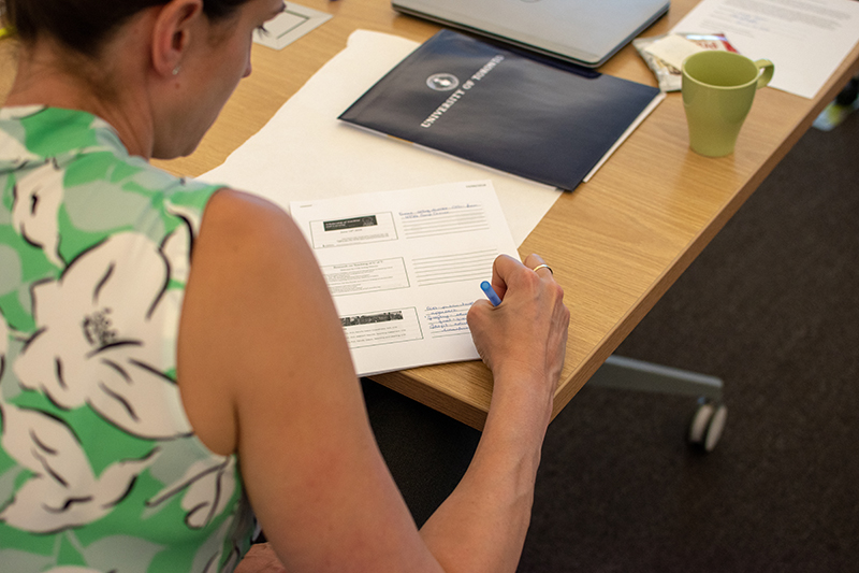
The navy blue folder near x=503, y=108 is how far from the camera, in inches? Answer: 45.7 in
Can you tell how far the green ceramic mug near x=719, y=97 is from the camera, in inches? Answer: 41.7 in
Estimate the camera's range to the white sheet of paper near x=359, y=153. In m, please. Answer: 1.130 m
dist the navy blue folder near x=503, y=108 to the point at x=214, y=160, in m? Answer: 0.290 m
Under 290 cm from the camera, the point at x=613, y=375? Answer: Yes
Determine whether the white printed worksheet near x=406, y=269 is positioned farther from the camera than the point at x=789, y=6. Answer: No
